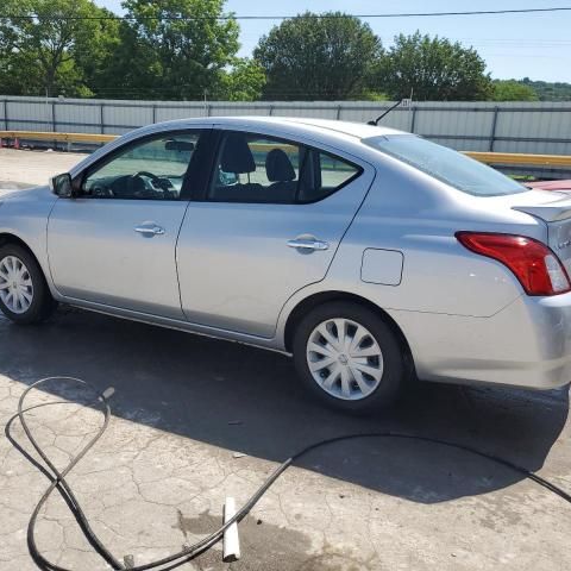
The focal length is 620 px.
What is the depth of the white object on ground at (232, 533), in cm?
258.3
